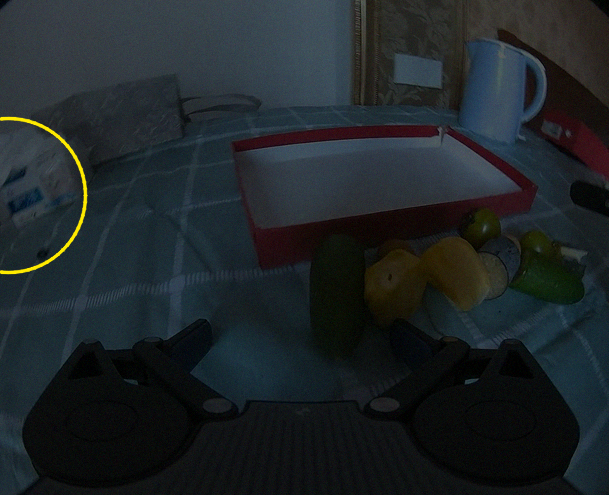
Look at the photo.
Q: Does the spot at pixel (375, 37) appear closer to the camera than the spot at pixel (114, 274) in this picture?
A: no
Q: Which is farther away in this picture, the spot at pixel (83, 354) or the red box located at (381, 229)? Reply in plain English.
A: Of the two, the spot at pixel (83, 354) and the red box located at (381, 229), the farther is the red box located at (381, 229).
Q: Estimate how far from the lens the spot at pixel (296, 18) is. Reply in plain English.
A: From the lens, the spot at pixel (296, 18) is about 56.7 centimeters away.
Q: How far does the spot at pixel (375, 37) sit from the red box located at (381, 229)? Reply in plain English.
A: Straight-line distance, the red box located at (381, 229) to the spot at pixel (375, 37): 66.2 centimeters.
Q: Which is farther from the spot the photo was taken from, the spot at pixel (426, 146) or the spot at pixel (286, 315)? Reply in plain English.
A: In this photo, of the spot at pixel (426, 146) and the spot at pixel (286, 315), the more distant one is the spot at pixel (426, 146).
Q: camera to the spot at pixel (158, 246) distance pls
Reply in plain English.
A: The camera sees the spot at pixel (158, 246) at a depth of 21.7 centimeters.
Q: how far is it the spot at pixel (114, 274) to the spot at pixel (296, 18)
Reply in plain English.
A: From the spot at pixel (114, 274) to the spot at pixel (296, 18) it is 75.9 centimeters.
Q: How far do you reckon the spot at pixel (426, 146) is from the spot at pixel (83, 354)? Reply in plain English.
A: Measured in 3D, the distance from the spot at pixel (426, 146) to the spot at pixel (83, 354) is 44.7 centimeters.
